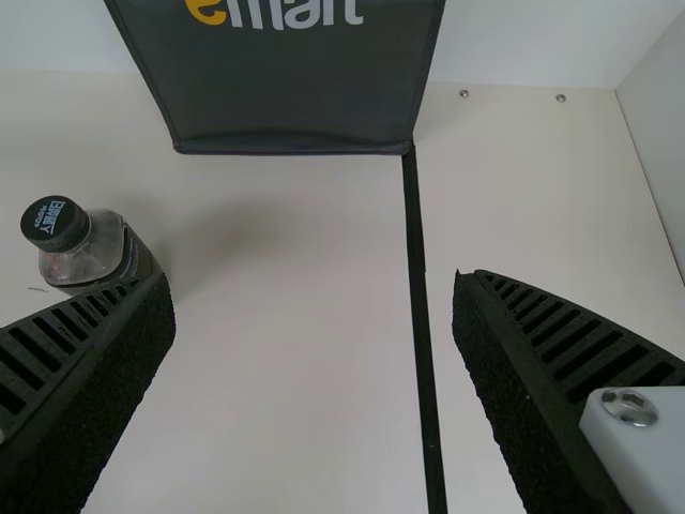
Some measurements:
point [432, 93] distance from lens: 59cm
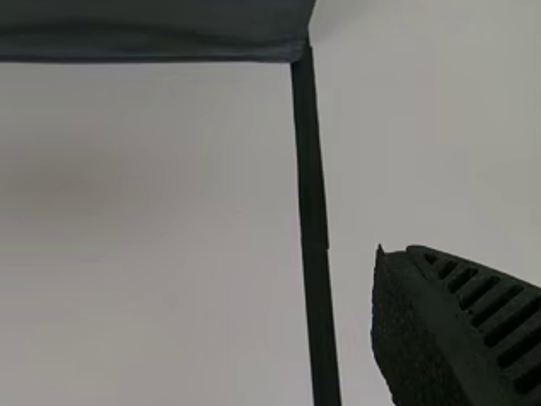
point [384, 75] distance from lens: 55cm
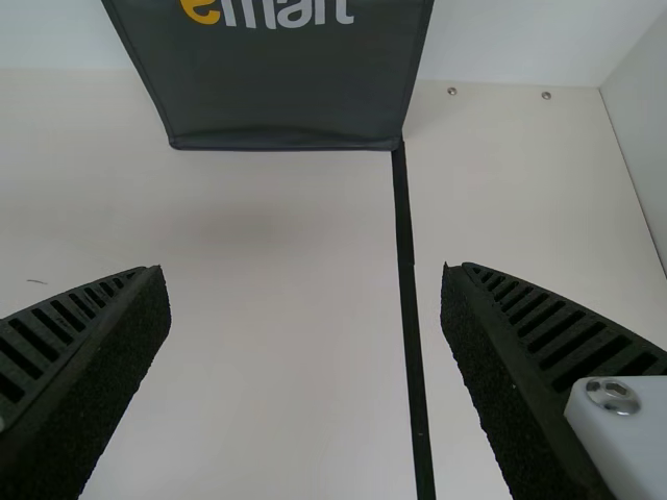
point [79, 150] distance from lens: 52cm
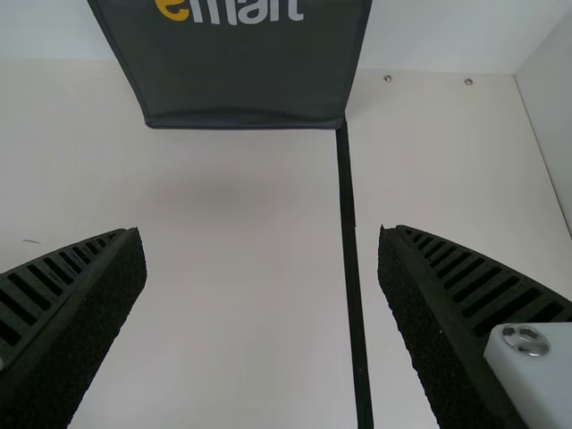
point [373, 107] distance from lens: 56cm
